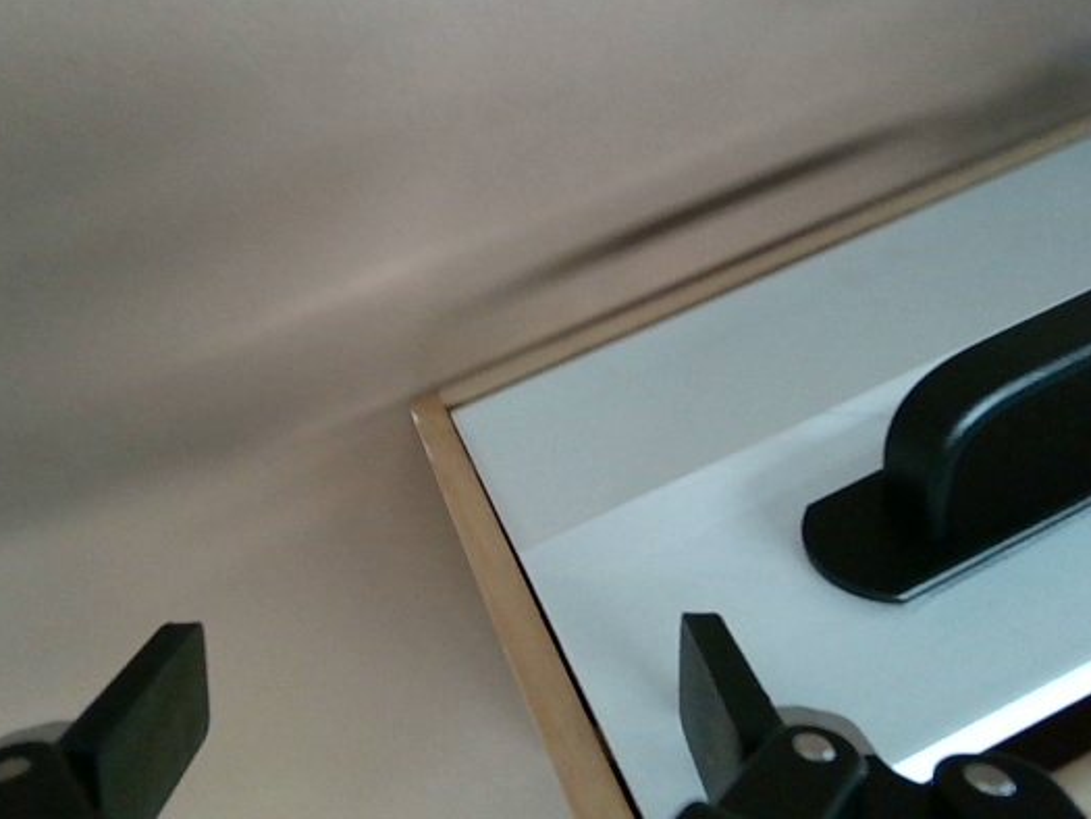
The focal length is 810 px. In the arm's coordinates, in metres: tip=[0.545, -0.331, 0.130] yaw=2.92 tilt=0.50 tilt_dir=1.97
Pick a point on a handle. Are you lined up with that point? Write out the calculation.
Handle: pixel (1013, 447)
Going straight down, the gripper lands at: (345, 329)
Offset right in the image ~ 0.149 m
Offset up in the image ~ 0.008 m, after correcting for the viewing angle (in raw pixels, the point is below the landing spot)
Image right, in the arm's axes = (cos(yaw), sin(yaw)) = (cos(2.92), sin(2.92)) = (-0.976, 0.220)
Image up, in the arm's axes = (-sin(yaw), cos(yaw)) = (-0.220, -0.976)
Move = offset right * image right + offset up * image up = 0.149 * (-0.976, 0.220) + 0.008 * (-0.220, -0.976) = (-0.147, 0.025) m
Target = tip + move = (0.545, -0.331) + (-0.147, 0.025) = (0.398, -0.306) m
Length of the move = sqrt((-0.147)**2 + 0.025**2) = 0.149 m
Lined up (within 0.02 m)? 0.149 >= 0.02, so no
